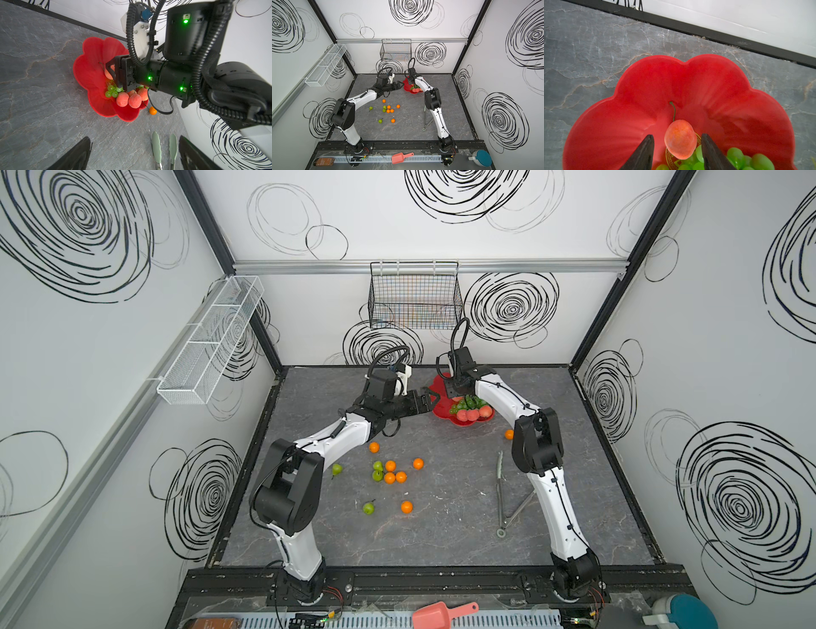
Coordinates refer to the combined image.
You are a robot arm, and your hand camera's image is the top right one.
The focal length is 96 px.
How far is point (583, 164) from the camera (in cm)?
9.7
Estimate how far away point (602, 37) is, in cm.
16.7
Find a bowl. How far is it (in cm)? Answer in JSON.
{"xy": [647, 82], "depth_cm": 12.1}
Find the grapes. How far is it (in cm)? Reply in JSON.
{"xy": [735, 156], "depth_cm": 11.4}
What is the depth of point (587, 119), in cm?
9.9
